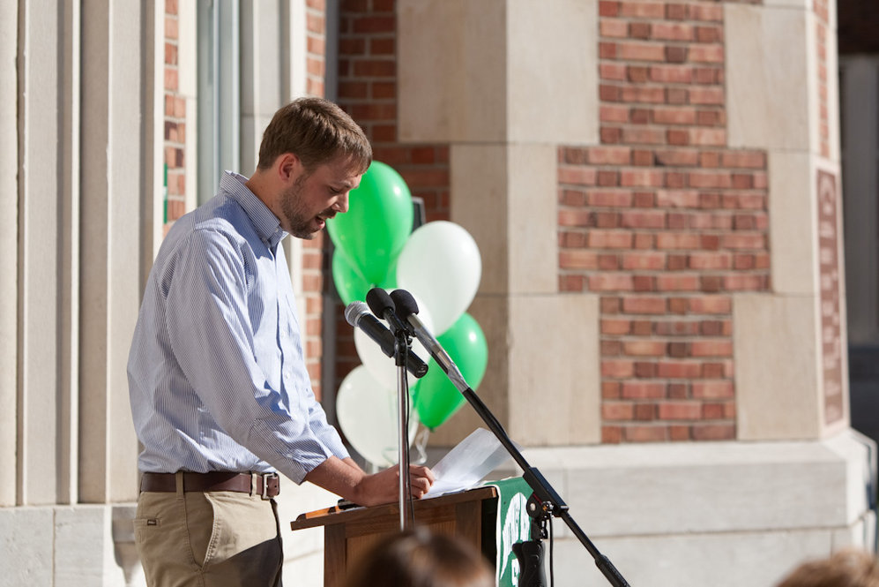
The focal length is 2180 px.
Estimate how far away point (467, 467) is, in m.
4.664
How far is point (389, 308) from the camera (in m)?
4.770
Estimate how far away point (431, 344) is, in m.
4.746
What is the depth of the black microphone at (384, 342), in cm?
472.3
